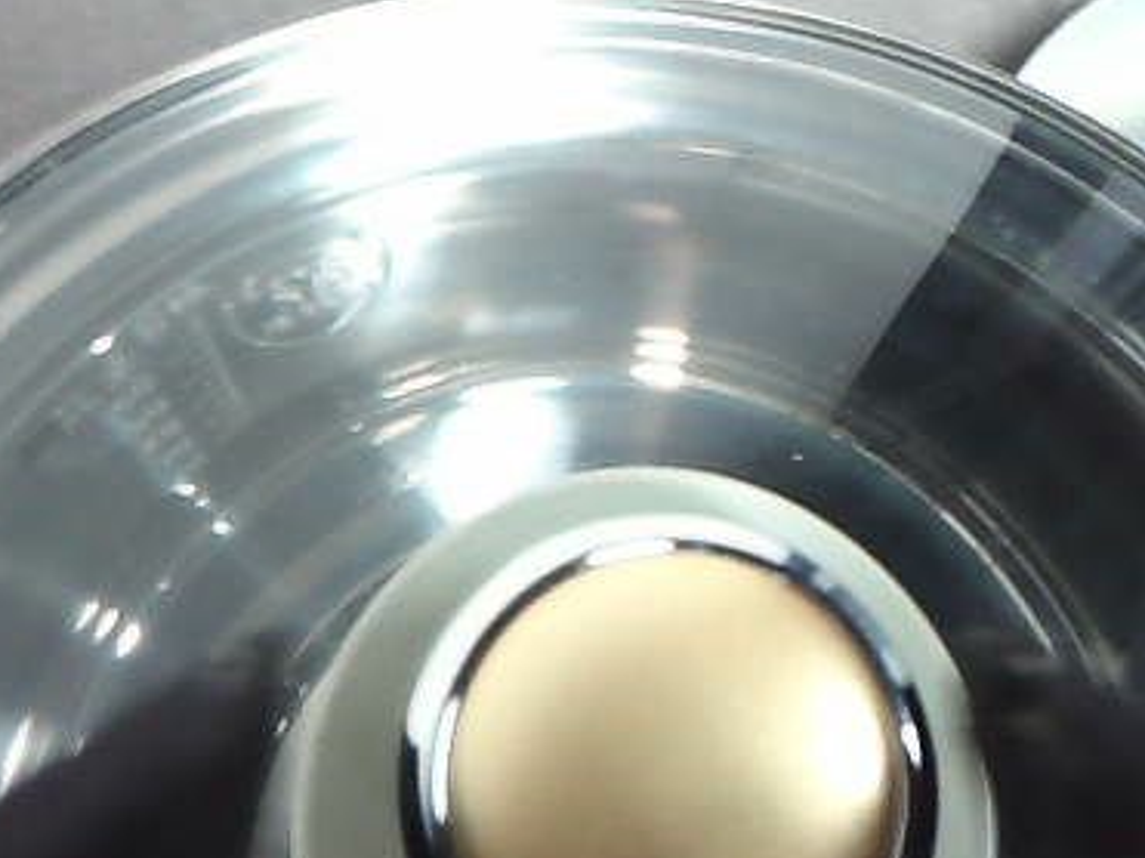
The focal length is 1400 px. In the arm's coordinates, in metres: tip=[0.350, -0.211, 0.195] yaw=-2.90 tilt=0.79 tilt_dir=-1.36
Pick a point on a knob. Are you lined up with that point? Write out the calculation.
Knob: at (683, 788)
Where the gripper would land if lowered vertically: (627, 670)
Error right in the picture ≈ 0.004 m
Error up in the picture ≈ -0.013 m
Picture right, in the arm's axes = (cos(yaw), sin(yaw)) = (cos(-2.90), sin(-2.90)) = (-0.971, -0.239)
Picture up, in the arm's axes = (-sin(yaw), cos(yaw)) = (0.239, -0.971)
Move = error right × picture right + error up × picture up = 0.004 × (-0.971, -0.239) + (-0.013) × (0.239, -0.971) = (-0.007, 0.012) m
Goal = tip + move = (0.350, -0.211) + (-0.007, 0.012) = (0.343, -0.199) m
Distance to move = √((-0.007)² + 0.012²) = 0.014 m
Lined up (within 0.02 m)? 0.014 < 0.02, so yes
